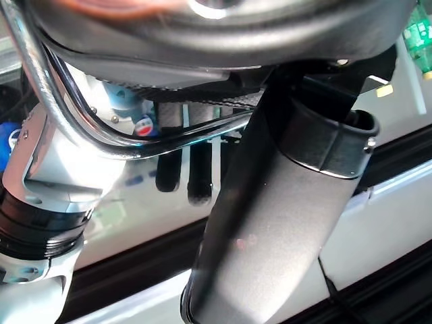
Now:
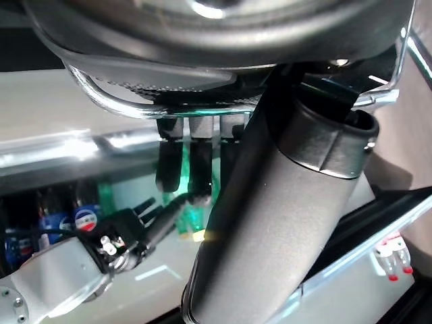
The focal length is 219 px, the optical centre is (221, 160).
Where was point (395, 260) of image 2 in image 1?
out of view
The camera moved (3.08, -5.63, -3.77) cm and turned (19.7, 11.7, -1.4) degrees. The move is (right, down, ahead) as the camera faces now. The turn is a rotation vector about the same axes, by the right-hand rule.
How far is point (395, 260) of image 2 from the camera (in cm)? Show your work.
Same point in image 1: out of view, so can't triangulate
Estimated depth ~ 76.1 cm
